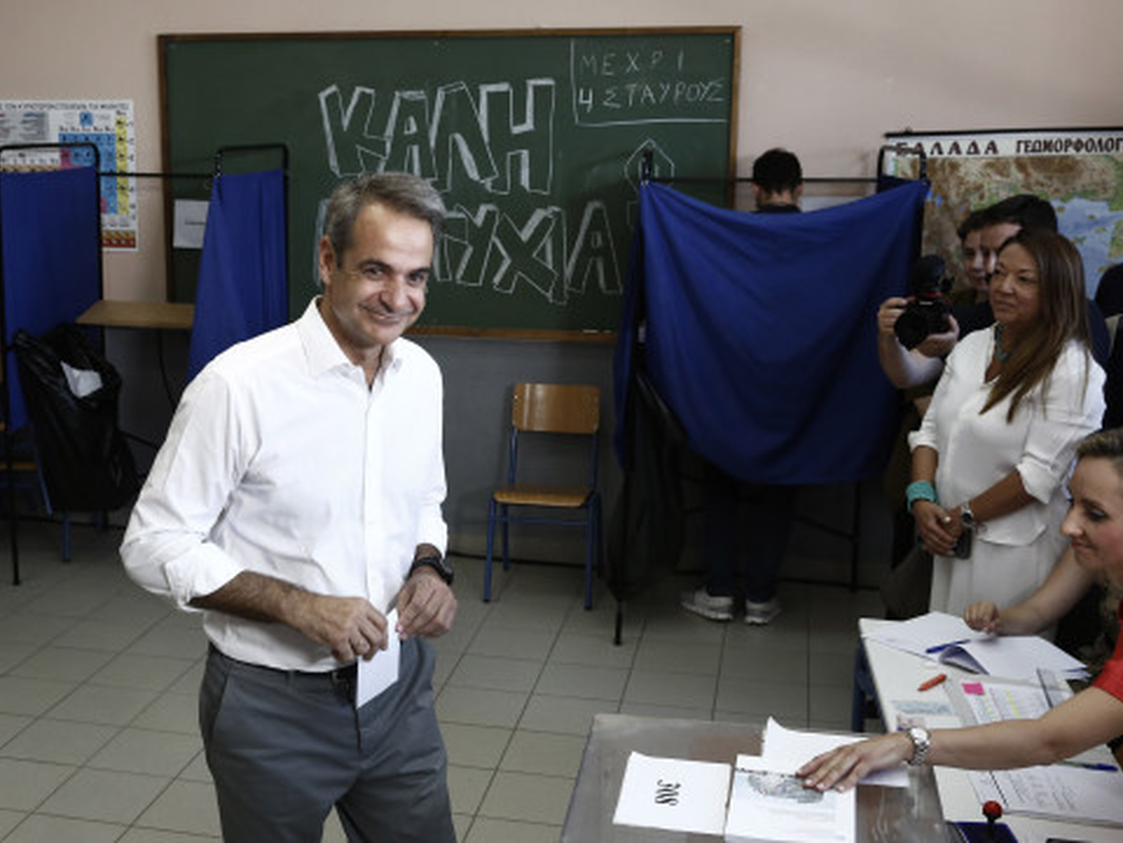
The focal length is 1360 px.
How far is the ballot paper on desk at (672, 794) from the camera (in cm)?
191.2
